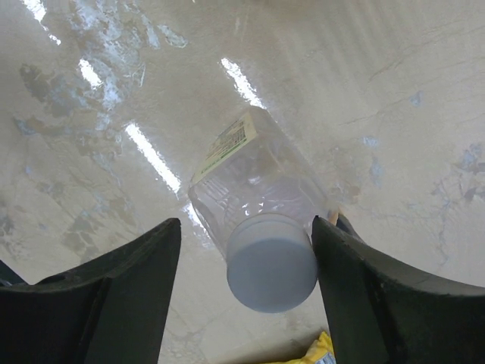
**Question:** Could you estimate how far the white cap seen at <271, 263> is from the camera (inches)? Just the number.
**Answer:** 5.0

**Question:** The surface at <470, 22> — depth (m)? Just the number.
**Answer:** 0.323

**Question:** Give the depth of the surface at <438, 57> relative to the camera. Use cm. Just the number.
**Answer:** 33.2

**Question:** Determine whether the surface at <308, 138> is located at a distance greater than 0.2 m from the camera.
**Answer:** Yes

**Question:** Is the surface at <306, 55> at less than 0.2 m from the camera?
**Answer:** No

